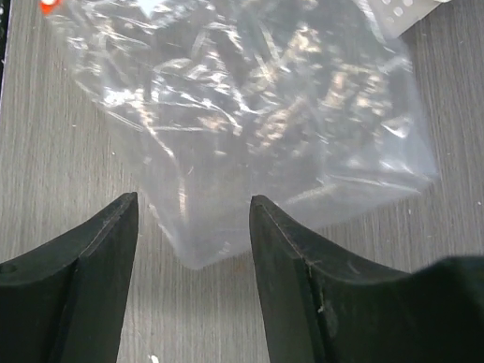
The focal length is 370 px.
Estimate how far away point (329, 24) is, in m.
0.335
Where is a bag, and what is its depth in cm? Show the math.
Location: (243, 72)
Edges: (107, 117), (374, 18)
Span in the image = sqrt((374 - 107)^2 + (117 - 18)^2) = 285 px
Real span ≈ 26.0 cm
Distance = focal length * real span / span in the image = 370 * 26.0 / 285 = 33.8 cm
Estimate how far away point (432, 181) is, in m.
0.327
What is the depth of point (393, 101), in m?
0.337
